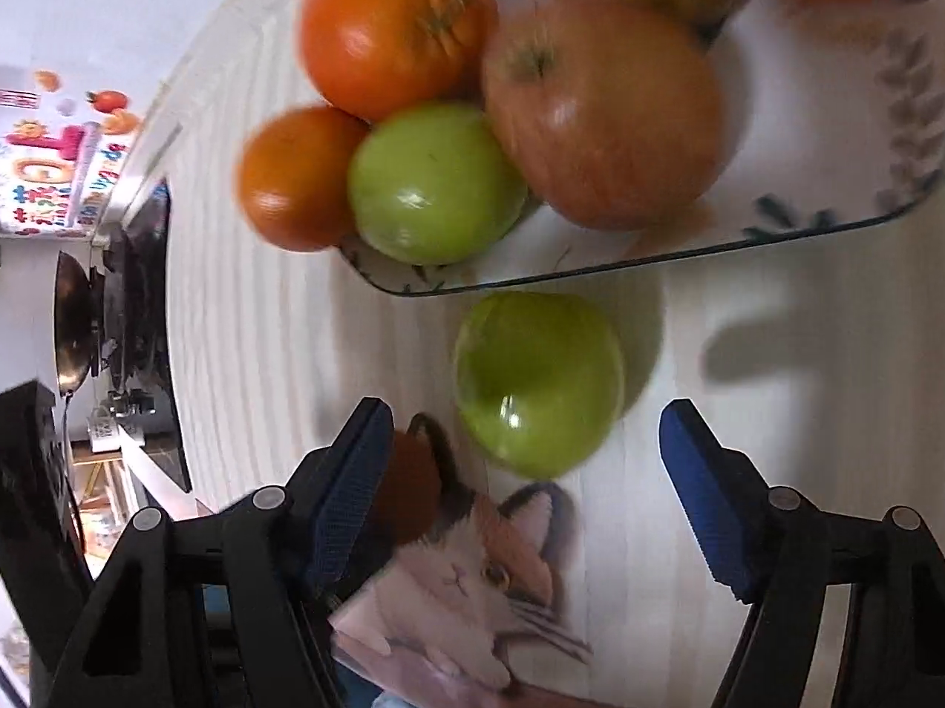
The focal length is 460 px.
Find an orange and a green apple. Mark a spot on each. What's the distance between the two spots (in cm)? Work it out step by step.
Orange: pixel (290, 178), depth ≈ 15.1 cm
Green apple: pixel (537, 363), depth ≈ 12.1 cm
Difference in the image plane ≈ 10.8 cm
Depth difference = 15.1 - 12.1 = 3.0 cm
Distance = √(difference in the image plane² + depth difference²) = √(10.8² + 3.0²) = 11.2 cm
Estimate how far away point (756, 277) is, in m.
0.13
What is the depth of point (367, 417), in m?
0.10
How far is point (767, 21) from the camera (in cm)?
12.2
